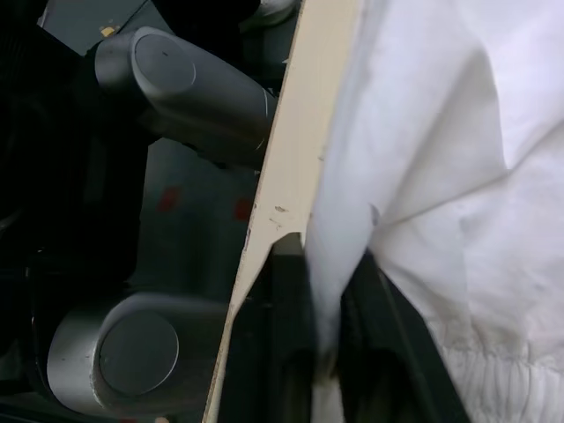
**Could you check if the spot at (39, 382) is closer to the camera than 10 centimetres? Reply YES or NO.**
NO

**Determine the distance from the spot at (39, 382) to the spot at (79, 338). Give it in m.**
0.04 metres

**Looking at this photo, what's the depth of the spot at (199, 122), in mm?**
349 millimetres

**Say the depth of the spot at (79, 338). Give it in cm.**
24 centimetres

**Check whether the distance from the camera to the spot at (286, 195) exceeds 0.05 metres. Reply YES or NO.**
YES

